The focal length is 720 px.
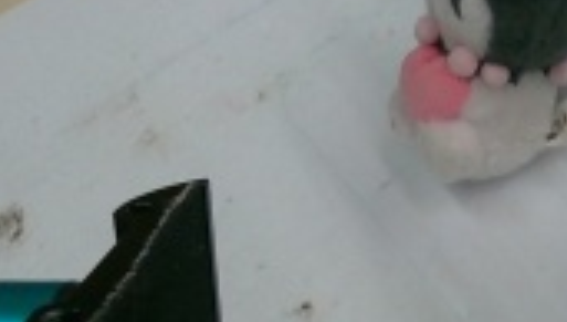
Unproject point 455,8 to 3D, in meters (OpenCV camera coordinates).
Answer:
(0.052, -0.045, 0.212)

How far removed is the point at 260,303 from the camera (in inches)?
10.26

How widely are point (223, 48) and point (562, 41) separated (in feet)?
0.630

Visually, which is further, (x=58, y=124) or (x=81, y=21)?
(x=81, y=21)

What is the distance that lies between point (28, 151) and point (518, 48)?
250mm

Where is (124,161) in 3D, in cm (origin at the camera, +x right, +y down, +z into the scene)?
(-7.0, 0.0, 33.7)

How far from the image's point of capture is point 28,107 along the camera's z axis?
1.282 ft

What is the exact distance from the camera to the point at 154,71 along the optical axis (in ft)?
1.226

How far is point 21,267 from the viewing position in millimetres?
318

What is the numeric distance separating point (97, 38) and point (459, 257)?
0.831 feet

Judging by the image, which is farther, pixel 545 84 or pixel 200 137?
pixel 200 137

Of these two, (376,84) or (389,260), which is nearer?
(389,260)

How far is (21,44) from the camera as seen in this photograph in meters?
0.433

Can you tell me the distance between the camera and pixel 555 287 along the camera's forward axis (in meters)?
0.221

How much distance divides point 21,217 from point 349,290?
0.166 m

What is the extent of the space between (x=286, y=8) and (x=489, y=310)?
0.200m

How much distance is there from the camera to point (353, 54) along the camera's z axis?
328mm

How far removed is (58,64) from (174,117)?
0.099m

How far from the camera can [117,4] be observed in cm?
42.6

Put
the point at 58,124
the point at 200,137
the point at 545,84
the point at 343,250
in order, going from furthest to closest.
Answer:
the point at 58,124 → the point at 200,137 → the point at 343,250 → the point at 545,84

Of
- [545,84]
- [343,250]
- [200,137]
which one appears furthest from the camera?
[200,137]

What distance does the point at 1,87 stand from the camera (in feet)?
1.352

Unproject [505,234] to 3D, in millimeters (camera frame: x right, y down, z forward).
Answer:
(77, 25, 240)
